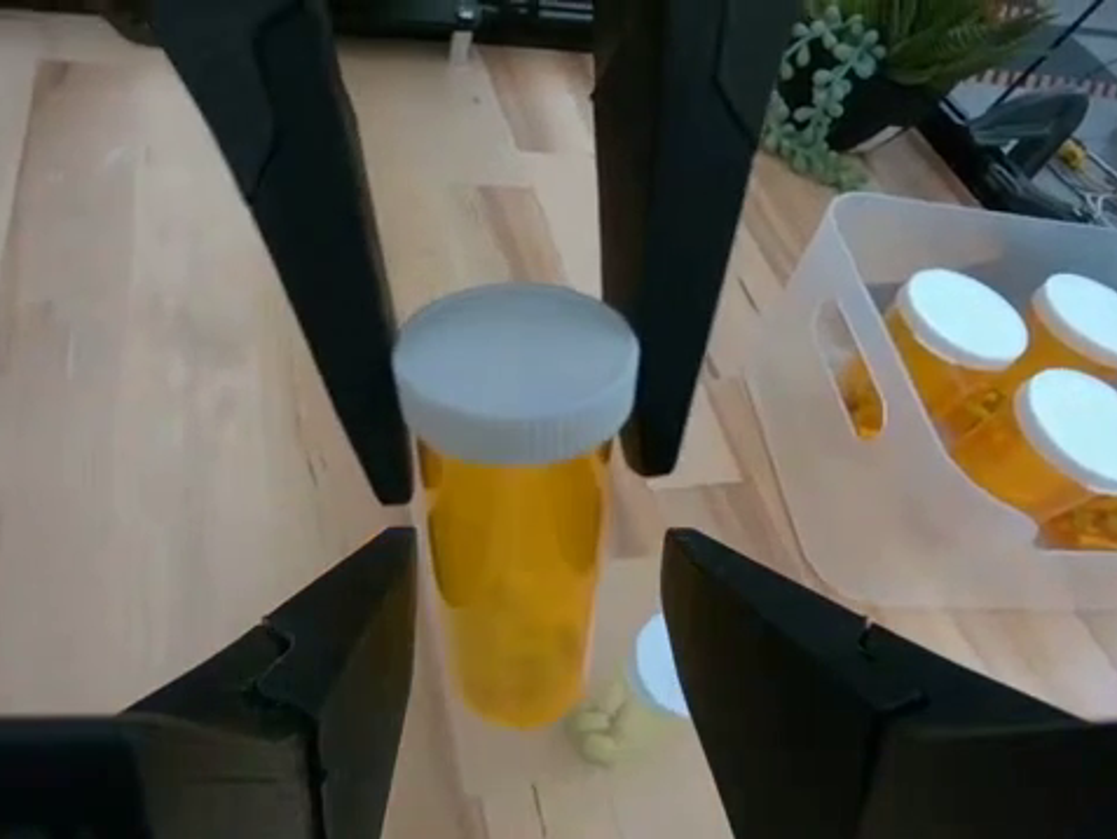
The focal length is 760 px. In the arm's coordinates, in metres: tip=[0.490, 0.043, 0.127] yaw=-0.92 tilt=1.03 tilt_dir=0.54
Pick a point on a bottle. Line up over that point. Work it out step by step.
Bottle: at (514, 528)
Where the gripper would land: (551, 551)
Gap right in the image ~ -0.011 m
Gap up in the image ~ -0.013 m, ignoring height (the point only appears above the landing spot because of the viewpoint)
Image right, in the arm's axes = (cos(yaw), sin(yaw)) = (cos(-0.92), sin(-0.92)) = (0.606, -0.796)
Image up, in the arm's axes = (-sin(yaw), cos(yaw)) = (0.796, 0.606)
Move = gap right * image right + gap up * image up = -0.011 * (0.606, -0.796) + (-0.013) * (0.796, 0.606) = (-0.017, 0.001) m
Target = tip + move = (0.490, 0.043) + (-0.017, 0.001) = (0.473, 0.044) m
Distance to move = sqrt((-0.017)**2 + 0.001**2) = 0.017 m
Lined up already (within 0.02 m)? 0.017 < 0.02, so yes
